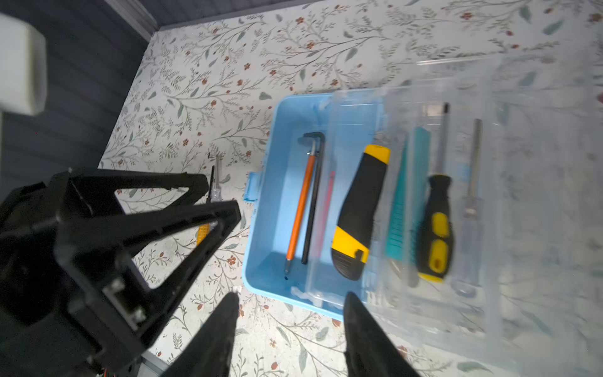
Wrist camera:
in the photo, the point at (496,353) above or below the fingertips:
below
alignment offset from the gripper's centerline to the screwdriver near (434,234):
right 115 mm / down 21 mm
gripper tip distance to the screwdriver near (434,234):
136 mm
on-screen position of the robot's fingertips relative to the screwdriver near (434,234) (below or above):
below
